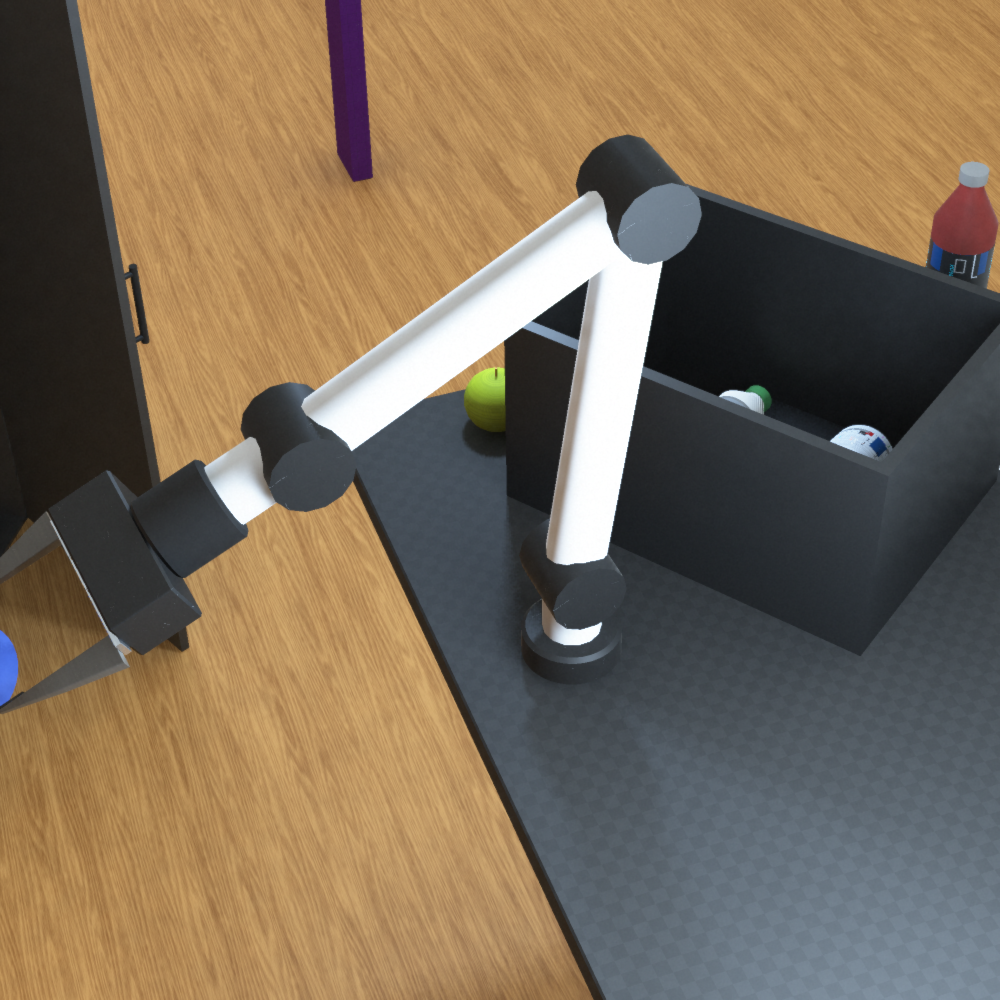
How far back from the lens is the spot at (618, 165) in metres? I'd say 1.47 meters.
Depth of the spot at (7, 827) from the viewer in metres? That's 2.63 meters.
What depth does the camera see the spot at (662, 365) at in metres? 2.11 meters or so.
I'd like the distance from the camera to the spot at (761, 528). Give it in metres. Around 1.76 meters.
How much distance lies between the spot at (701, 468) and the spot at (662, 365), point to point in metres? It's about 0.36 meters.
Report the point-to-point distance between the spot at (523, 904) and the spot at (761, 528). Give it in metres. Somewhere around 0.93 meters.
